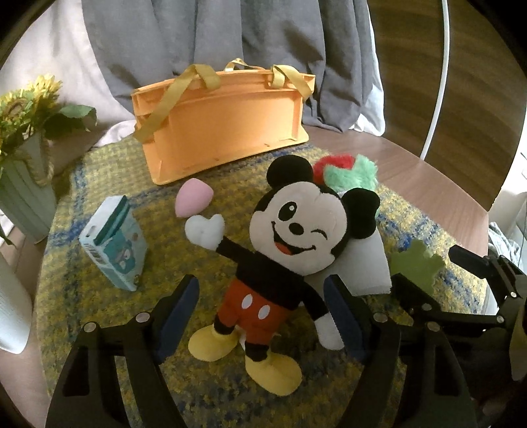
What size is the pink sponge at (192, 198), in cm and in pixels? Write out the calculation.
Real span ≈ 4.5 cm
Opposite edges: (181, 217), (203, 182)
Span in pixels = √((203 - 181)² + (217 - 182)²) = 41 px
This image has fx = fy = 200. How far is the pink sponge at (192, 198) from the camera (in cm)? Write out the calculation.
Depth = focal length × real span / span in pixels = 200 × 4.5 / 41 = 22.0 cm
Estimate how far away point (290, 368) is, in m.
0.101
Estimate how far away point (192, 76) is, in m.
0.182
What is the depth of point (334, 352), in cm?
12.0
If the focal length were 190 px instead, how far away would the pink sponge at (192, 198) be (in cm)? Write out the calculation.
Depth = focal length × real span / span in pixels = 190 × 4.5 / 41 = 20.9 cm
